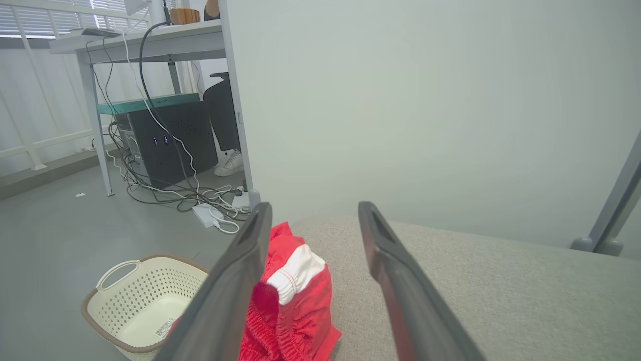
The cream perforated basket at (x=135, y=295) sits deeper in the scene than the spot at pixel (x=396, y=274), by 0.610 m.
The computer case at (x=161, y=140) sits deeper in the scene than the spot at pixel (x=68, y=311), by 0.727 m.
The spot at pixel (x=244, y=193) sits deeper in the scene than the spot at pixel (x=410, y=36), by 0.850 m.
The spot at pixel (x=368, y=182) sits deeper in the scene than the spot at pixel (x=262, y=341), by 0.553 m.
